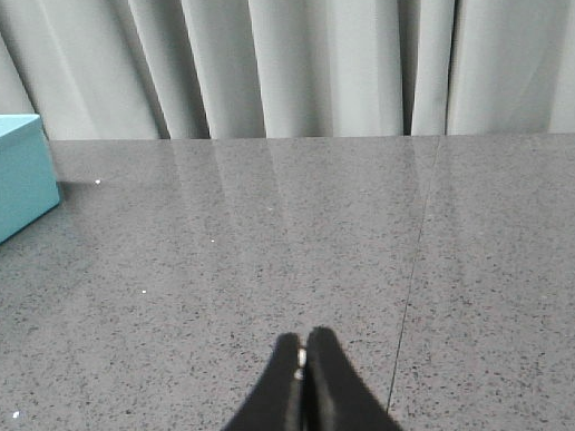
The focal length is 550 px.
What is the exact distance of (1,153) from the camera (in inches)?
22.03

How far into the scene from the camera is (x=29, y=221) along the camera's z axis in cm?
60.4

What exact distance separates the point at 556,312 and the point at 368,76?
0.38 m

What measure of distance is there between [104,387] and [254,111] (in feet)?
1.61

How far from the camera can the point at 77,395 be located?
0.37 meters

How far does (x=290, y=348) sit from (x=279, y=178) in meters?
0.53

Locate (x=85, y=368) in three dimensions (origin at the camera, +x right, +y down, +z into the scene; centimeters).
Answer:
(-14.2, 10.8, 39.2)

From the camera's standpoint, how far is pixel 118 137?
0.82 meters

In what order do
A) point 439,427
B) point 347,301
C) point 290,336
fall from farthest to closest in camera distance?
point 347,301, point 439,427, point 290,336

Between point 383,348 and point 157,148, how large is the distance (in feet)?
1.67

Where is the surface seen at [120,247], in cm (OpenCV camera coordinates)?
(-16.1, 3.1, 53.7)

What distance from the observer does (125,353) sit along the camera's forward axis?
1.310ft

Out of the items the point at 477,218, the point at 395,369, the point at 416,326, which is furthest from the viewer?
the point at 477,218

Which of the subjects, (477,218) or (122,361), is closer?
(122,361)

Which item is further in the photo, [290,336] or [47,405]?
[47,405]

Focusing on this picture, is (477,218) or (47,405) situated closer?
(47,405)

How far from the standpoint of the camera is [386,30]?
0.63m

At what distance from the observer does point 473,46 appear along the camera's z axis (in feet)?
2.01

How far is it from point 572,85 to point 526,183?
172 millimetres

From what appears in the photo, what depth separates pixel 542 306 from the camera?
377 mm

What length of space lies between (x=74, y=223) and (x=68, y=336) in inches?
8.05

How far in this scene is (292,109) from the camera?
2.377 ft

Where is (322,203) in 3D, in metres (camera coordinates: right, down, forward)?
(0.036, -0.013, 0.560)
